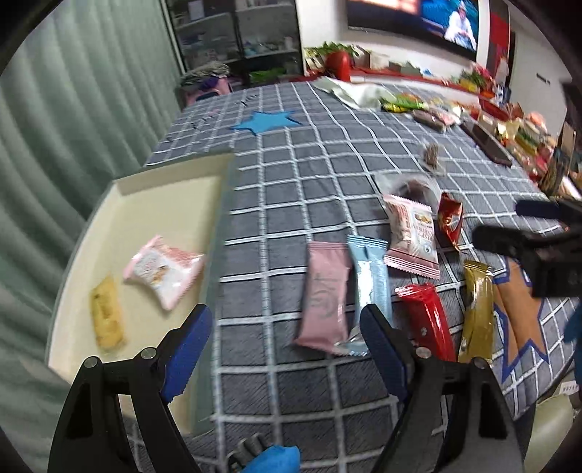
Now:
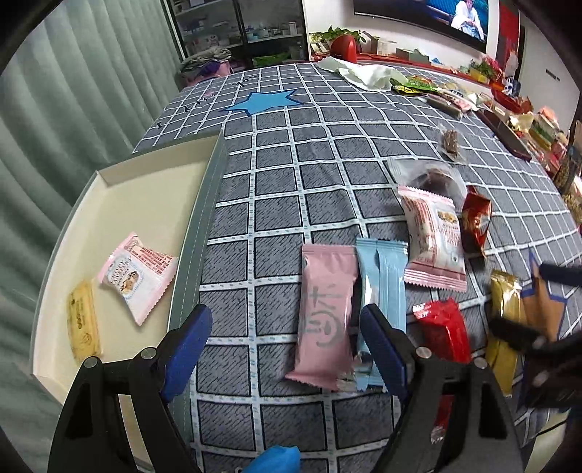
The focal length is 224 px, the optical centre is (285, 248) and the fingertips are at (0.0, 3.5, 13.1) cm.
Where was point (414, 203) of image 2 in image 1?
[395, 207]
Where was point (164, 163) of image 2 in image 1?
[179, 176]
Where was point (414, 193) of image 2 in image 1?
[396, 200]
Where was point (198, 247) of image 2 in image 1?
[218, 247]
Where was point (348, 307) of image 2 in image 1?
[344, 289]
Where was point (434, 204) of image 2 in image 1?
[413, 209]
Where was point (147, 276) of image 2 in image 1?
[174, 269]
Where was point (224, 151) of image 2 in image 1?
[235, 167]
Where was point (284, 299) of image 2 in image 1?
[293, 285]
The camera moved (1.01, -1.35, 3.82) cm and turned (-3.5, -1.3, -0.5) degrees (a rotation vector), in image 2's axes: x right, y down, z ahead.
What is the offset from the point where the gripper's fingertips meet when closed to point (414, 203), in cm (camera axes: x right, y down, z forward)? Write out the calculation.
In image 1: (395, 207)
Lens distortion: too large to triangulate
Estimated depth ≈ 14.3 cm
Right of the camera ≈ 9.5 cm
Down from the camera ≈ -3.3 cm
From the fingertips = (right, down, depth) - fingertips = (9.5, -3.3, 14.3) - (0.0, 3.5, 13.1) = (9.5, -6.8, 1.2) cm
Would the fingertips close on that exact spot? no
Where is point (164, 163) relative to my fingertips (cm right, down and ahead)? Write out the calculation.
In image 1: (179, 176)
Lens distortion: too large to triangulate
Estimated depth ≈ 22.6 cm
Right of the camera ≈ -14.5 cm
Down from the camera ≈ -10.1 cm
From the fingertips = (right, down, depth) - fingertips = (-14.5, -10.1, 22.6) - (0.0, 3.5, 13.1) = (-14.5, -13.6, 9.5) cm
Would the fingertips close on that exact spot? no
